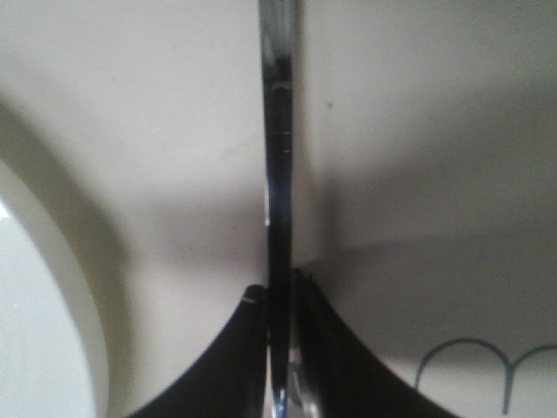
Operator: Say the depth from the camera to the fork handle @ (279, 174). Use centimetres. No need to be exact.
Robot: 11
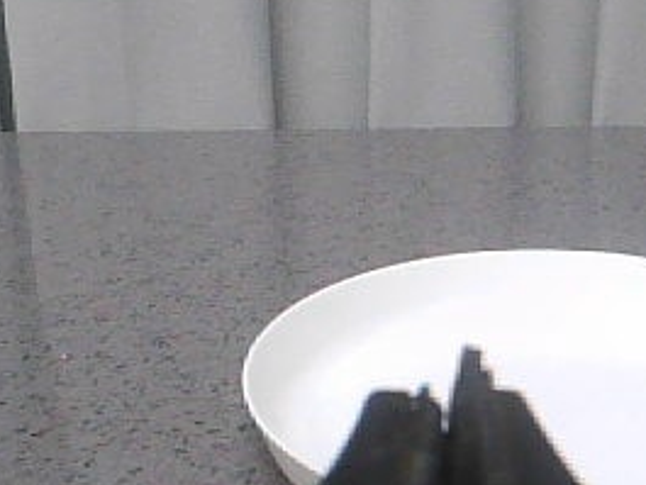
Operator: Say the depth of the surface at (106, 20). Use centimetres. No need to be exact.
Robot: 70
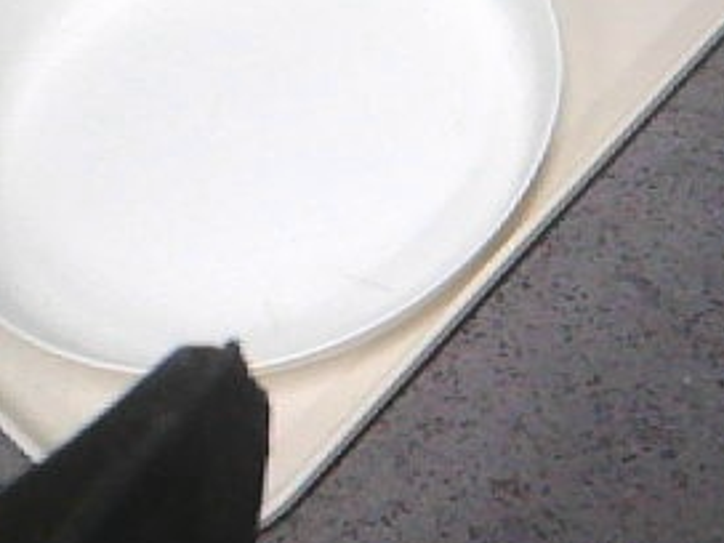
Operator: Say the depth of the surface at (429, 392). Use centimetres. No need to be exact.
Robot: 34
